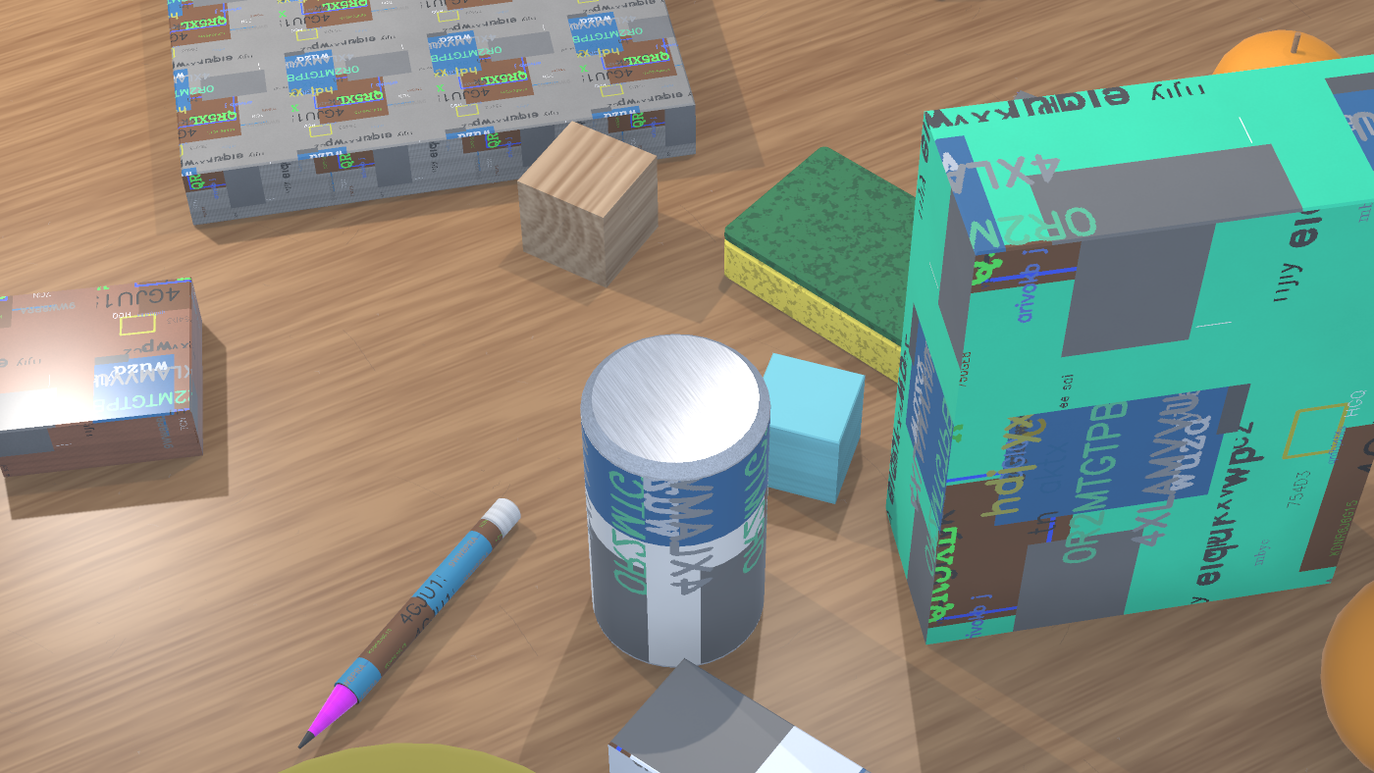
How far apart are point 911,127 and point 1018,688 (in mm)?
306

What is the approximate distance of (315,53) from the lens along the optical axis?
106.2 cm

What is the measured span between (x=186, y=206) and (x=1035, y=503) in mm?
424

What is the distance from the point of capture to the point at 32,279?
101.6 centimetres

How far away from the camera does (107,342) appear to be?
95.3cm

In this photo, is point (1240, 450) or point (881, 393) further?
point (881, 393)

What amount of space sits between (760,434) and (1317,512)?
220 millimetres

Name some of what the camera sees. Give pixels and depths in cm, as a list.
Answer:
- cube (589, 203): 98.3 cm
- box (100, 377): 94.1 cm

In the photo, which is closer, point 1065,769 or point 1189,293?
point 1189,293

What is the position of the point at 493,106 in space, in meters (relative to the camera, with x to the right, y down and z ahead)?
(-0.086, -0.124, 1.039)

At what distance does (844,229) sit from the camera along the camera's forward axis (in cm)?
99.1

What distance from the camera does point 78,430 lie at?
928 mm

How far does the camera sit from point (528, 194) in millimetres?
995

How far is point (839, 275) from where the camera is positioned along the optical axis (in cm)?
97.4

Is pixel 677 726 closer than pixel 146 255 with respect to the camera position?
Yes

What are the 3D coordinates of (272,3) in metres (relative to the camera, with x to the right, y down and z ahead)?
(-0.192, -0.178, 1.085)

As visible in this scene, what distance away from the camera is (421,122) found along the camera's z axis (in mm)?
1033

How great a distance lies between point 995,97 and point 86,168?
41.7cm
